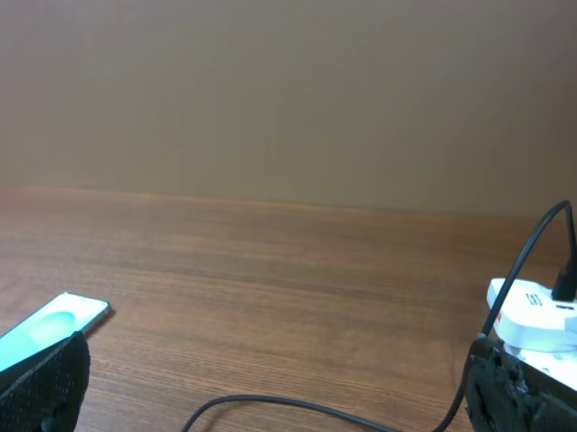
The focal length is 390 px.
lens-to-pixel x=162, y=30 distance: 559 mm
pixel x=296, y=341 depth (from camera): 357 mm
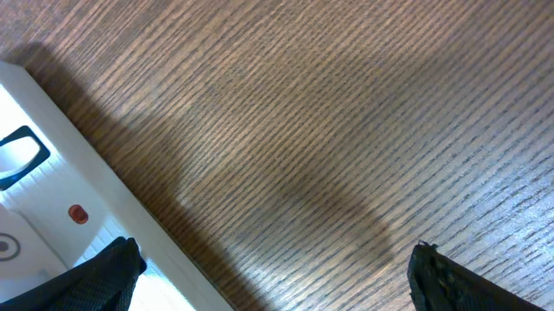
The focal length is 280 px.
lens-to-pixel x=517, y=42 distance: 94 mm
pixel x=354, y=18 depth (from camera): 100 mm
